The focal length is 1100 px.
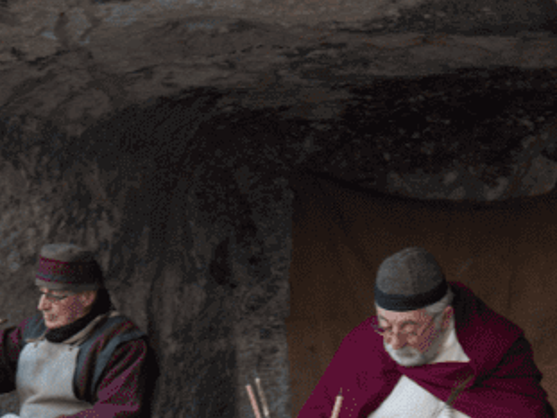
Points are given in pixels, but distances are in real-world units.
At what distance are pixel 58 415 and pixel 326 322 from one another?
2.43m

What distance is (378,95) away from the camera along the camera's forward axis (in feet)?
18.9

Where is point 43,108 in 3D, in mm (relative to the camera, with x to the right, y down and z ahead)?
(-1087, -460, 5168)

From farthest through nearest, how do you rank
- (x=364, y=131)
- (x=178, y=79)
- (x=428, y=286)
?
(x=364, y=131), (x=178, y=79), (x=428, y=286)

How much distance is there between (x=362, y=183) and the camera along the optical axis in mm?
6396

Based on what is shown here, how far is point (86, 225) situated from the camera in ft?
18.0

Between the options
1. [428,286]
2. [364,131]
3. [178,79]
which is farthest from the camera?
[364,131]

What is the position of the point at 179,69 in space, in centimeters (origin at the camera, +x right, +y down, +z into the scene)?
(-45, -63, 507)

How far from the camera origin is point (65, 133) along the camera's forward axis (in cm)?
537

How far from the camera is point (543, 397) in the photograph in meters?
3.63

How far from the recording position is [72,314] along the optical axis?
4.28 metres

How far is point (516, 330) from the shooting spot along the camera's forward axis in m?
3.71

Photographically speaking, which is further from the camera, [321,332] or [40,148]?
[321,332]

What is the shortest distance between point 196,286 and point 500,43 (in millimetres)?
2312

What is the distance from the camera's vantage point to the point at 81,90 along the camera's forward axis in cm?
514

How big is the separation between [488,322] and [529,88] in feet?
7.57

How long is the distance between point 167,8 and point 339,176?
2323 mm

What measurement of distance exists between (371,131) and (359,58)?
1246 millimetres

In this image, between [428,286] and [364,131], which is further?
[364,131]

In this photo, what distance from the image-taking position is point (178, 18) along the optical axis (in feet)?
14.6

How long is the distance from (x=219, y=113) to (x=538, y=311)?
2017mm

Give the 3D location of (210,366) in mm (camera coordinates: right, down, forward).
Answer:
(-390, 901, 6259)

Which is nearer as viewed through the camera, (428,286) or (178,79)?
(428,286)
